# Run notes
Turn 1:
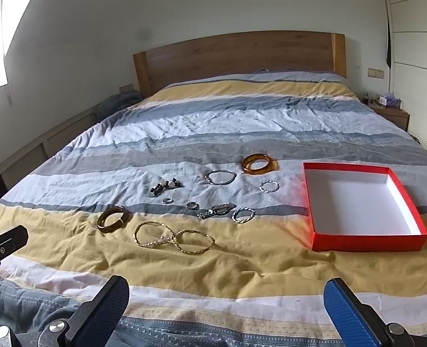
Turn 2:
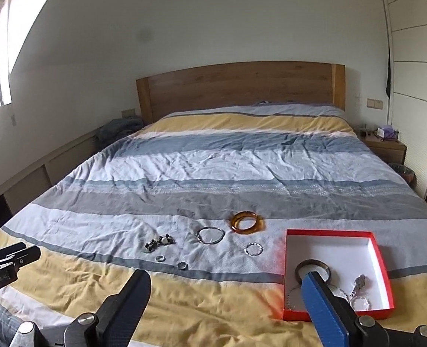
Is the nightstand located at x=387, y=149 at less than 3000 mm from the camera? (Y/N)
Y

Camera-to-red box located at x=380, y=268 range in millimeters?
The red box located at x=380, y=268 appears at a camera distance of 332 mm.

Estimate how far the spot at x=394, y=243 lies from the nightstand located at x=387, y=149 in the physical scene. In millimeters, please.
The segment joining the nightstand located at x=387, y=149 and the spot at x=394, y=243 has a length of 1444 mm.

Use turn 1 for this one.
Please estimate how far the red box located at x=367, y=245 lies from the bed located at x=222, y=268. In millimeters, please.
The segment joining the red box located at x=367, y=245 and the bed located at x=222, y=268 has a length of 214 mm.

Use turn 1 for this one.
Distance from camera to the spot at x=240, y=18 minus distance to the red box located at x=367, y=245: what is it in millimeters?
Depth-wise, the spot at x=240, y=18 exceeds the red box located at x=367, y=245 by 1367 mm.

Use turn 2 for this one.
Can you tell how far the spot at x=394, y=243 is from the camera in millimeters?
Measured from the camera, the spot at x=394, y=243 is 401 mm away.

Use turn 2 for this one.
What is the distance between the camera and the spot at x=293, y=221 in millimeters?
The range from the camera to the spot at x=293, y=221 is 543 mm.

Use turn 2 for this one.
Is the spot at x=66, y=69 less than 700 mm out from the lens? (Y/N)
N

